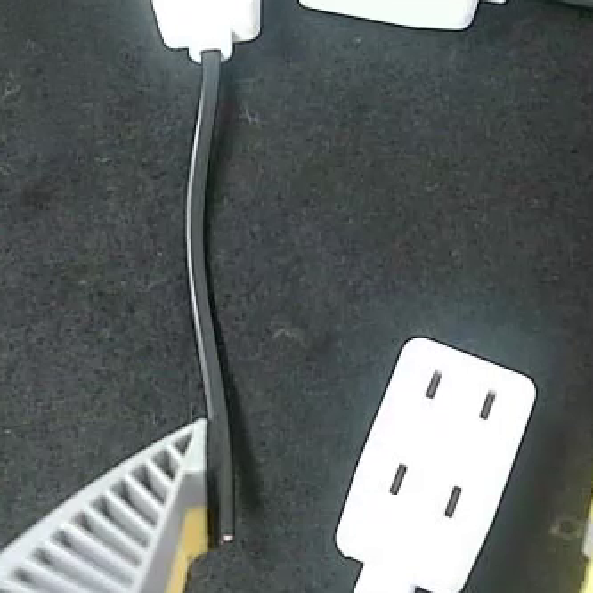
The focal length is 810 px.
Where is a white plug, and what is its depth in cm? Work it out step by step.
Location: (438, 456)
Edges: (361, 458), (496, 508)
Apparent span = √((496 − 361)² + (508 − 458)²) = 144 px
Real span ≈ 2.8 cm
Distance = focal length × real span / apparent span = 810 × 2.8 / 144 = 15.8 cm
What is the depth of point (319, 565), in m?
0.180
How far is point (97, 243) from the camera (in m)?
0.209
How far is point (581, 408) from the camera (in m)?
0.185
